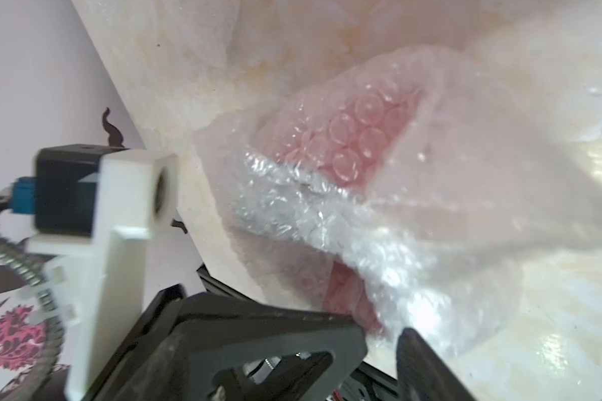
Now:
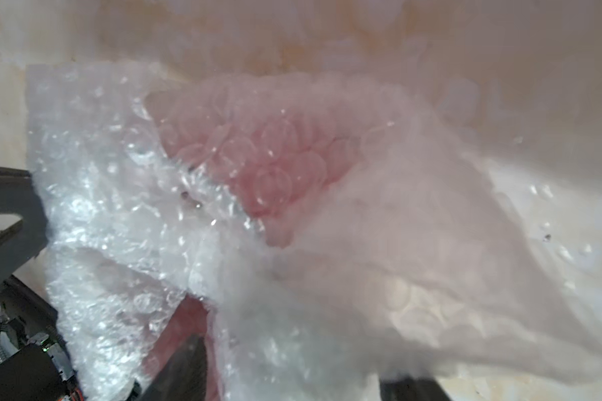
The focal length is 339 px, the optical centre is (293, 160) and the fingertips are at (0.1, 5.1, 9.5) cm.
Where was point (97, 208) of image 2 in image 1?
[253, 211]
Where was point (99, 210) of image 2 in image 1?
[254, 211]
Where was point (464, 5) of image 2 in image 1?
out of view
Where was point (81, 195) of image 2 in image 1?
[242, 205]
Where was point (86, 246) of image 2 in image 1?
[258, 235]
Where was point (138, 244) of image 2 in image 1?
[284, 226]
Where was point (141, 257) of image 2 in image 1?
[290, 234]
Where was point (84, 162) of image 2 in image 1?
[235, 184]
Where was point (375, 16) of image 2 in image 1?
out of view
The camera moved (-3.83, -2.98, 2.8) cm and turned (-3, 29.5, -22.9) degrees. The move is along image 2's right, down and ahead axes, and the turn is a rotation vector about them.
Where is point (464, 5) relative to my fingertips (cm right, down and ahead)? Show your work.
Match in image 1: out of view, so can't triangulate
Depth by eye ≈ 12.4 cm
Right of the camera ≈ 6.3 cm
Down from the camera ≈ -5.3 cm
Offset = (right, down, depth) - fingertips = (6.3, -5.3, 12.4) - (0.1, 5.1, 9.5) = (6.2, -10.4, 2.9) cm
If I closed now, would that point be between the fingertips? no
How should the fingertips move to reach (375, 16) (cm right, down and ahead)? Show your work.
Match in image 1: out of view, so can't triangulate
Depth by eye ≈ 13.9 cm
Right of the camera ≈ 3.4 cm
Down from the camera ≈ -5.5 cm
Offset = (right, down, depth) - fingertips = (3.4, -5.5, 13.9) - (0.1, 5.1, 9.5) = (3.3, -10.6, 4.4) cm
If I closed now, would that point be between the fingertips? no
